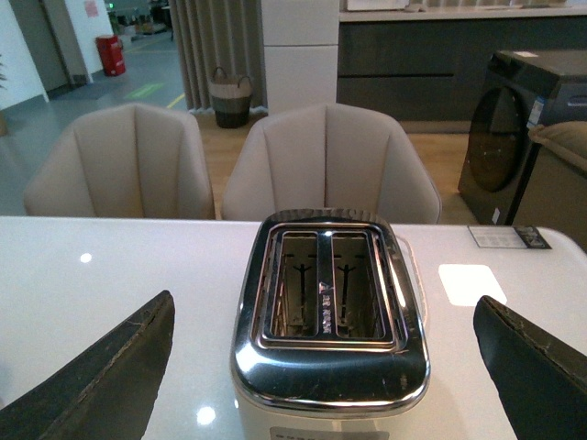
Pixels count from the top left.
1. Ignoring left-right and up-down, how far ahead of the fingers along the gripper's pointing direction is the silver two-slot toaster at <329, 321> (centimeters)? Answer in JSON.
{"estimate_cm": 13.4}
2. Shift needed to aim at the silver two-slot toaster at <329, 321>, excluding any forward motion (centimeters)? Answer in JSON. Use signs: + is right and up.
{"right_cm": 2.0, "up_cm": -14.0}
